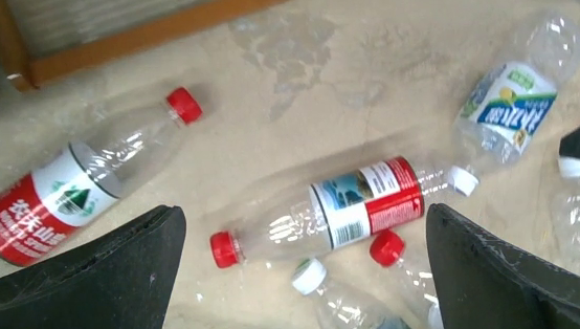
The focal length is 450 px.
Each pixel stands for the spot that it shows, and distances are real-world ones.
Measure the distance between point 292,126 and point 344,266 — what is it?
15.1cm

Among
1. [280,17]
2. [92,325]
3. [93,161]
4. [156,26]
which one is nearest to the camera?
[92,325]

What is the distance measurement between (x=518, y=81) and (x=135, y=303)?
1.303 ft

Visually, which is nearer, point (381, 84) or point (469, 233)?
point (469, 233)

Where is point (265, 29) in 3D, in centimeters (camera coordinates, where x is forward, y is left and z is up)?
(44.0, 2.4, 13.2)

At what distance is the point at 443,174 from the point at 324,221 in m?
0.123

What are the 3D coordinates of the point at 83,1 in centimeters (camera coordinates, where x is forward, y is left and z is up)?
(42.0, 18.9, 15.0)

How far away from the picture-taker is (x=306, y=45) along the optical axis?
1.458ft

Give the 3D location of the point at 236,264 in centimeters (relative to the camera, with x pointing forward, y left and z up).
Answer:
(44.9, 5.1, -9.6)

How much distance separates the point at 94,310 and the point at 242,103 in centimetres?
35.7

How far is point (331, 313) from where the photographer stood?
16.24 inches

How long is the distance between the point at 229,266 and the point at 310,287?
0.243 ft

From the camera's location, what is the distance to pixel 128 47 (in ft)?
1.328

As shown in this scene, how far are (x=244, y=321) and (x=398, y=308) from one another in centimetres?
15.7

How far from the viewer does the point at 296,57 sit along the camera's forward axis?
0.444 meters

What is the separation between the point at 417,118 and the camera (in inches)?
18.10

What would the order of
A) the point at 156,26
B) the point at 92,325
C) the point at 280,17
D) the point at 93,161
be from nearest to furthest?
the point at 92,325
the point at 93,161
the point at 156,26
the point at 280,17

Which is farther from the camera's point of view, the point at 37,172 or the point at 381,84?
the point at 381,84

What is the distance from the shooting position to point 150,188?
438mm

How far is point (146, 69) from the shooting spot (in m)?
0.430

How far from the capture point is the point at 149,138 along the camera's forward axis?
0.410 m

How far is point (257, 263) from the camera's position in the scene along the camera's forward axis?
451 millimetres
